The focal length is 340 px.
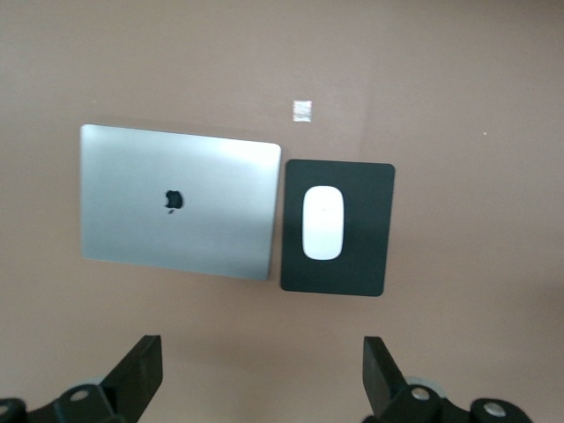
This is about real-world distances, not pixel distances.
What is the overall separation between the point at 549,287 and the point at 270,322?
436mm

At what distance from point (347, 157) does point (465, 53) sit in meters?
0.214

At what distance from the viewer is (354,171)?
50.6cm

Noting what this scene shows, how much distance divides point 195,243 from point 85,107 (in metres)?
0.266

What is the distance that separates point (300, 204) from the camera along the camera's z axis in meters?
0.519

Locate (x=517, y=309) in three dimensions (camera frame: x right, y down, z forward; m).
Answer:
(0.364, 0.148, 0.529)

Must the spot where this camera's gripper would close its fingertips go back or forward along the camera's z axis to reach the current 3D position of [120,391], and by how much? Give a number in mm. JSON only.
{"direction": "back", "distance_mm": 50}

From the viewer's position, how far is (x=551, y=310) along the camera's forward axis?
526mm

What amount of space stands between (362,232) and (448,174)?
150mm

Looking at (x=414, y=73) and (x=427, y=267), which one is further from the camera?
(x=427, y=267)

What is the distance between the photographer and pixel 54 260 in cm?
56.1

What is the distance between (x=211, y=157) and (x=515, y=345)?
560 mm

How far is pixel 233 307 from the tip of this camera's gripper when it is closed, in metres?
0.408

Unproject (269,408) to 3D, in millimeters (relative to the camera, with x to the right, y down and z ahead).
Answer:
(-27, 332, 583)

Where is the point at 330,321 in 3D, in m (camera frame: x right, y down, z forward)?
(0.073, 0.171, 0.550)

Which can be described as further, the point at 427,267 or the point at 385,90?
the point at 427,267

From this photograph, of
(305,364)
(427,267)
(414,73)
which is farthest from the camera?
(305,364)

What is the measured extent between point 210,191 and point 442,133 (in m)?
0.351

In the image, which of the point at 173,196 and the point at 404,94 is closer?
the point at 404,94

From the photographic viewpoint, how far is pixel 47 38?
501 mm

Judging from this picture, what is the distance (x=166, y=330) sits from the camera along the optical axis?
57.0cm

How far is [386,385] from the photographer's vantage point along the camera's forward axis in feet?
0.373

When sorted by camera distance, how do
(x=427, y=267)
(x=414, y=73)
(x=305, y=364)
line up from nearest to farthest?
(x=414, y=73) < (x=427, y=267) < (x=305, y=364)

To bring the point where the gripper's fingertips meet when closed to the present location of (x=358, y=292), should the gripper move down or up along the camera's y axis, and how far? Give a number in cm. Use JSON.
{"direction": "down", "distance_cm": 5.9}

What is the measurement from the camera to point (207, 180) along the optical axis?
51.2 centimetres

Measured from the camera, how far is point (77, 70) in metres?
0.506

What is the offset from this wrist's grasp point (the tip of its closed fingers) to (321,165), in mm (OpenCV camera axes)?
(64, -137, 343)
